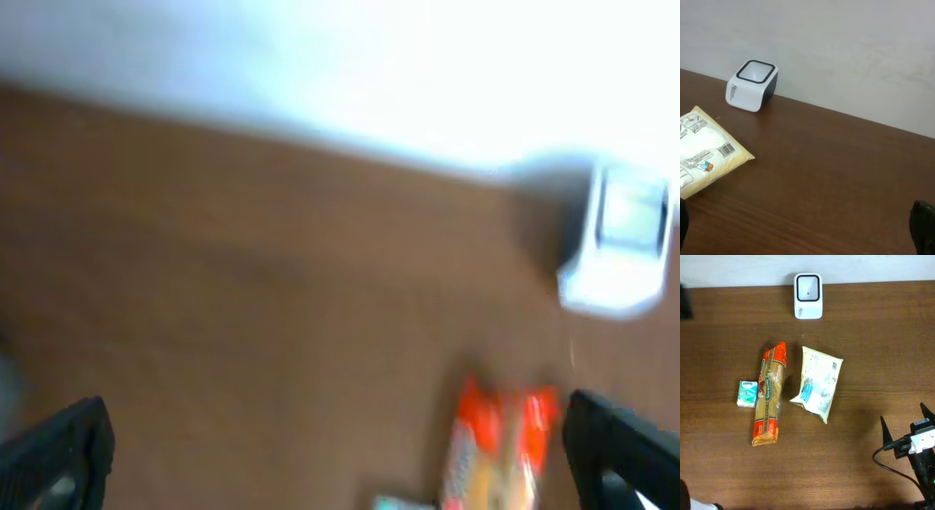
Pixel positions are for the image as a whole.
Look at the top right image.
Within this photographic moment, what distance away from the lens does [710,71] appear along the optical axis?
664mm

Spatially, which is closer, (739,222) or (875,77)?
(739,222)

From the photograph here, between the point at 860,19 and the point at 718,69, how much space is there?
410mm

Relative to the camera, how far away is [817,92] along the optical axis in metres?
0.624

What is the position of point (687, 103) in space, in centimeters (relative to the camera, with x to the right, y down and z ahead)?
(-26.7, -5.3, 50.1)

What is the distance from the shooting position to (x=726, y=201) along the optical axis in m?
0.299

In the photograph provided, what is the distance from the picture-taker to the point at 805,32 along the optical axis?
560mm

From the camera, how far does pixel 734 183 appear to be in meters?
0.331

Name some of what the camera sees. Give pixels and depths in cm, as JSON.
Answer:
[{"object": "pale wall", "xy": [857, 50], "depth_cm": 55.3}]

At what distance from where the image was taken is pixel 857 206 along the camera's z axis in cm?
34.3

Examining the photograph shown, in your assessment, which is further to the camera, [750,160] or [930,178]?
[930,178]

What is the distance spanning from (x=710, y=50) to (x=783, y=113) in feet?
0.962

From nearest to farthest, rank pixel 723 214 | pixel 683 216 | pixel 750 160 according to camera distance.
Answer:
pixel 683 216, pixel 723 214, pixel 750 160

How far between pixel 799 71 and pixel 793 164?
0.299m

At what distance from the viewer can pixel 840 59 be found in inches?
22.47

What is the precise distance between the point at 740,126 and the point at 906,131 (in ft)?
1.390

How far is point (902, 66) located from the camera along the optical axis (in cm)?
54.9

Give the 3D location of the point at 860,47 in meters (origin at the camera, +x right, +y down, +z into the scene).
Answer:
(0.126, -0.191, 0.549)
